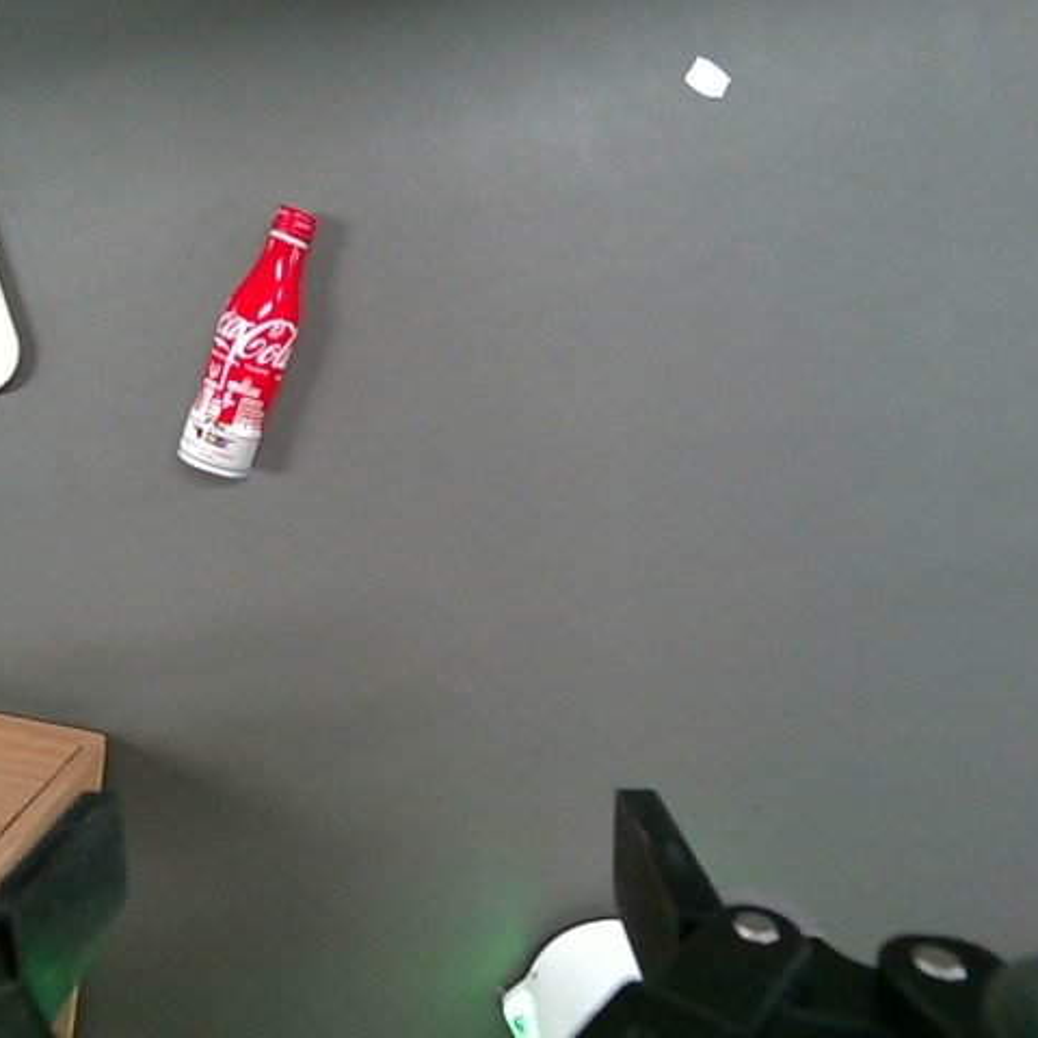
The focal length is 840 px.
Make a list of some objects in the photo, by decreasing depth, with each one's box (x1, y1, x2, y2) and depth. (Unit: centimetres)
1. white paper scrap: [686, 56, 731, 99]; 56.5 cm
2. red coca-cola bottle: [177, 205, 316, 478]; 56.3 cm

